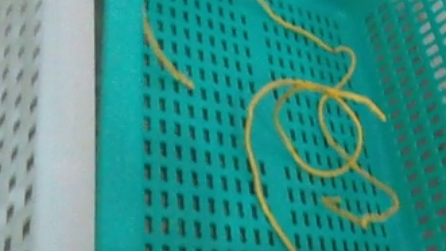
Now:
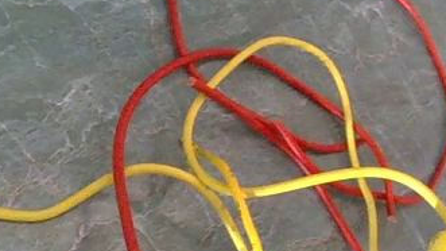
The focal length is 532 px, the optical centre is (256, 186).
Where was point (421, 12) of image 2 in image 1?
out of view
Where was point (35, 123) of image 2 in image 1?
out of view
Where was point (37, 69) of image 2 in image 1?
out of view
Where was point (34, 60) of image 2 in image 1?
out of view
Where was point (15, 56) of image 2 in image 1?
out of view
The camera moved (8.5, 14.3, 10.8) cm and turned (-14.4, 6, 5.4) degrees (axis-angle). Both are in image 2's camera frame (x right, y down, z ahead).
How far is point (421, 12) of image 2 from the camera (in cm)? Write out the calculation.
Match in image 1: out of view, so can't triangulate
Depth: about 30.0 cm
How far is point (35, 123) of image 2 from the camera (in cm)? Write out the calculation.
Match in image 1: out of view, so can't triangulate
Depth: about 16.1 cm
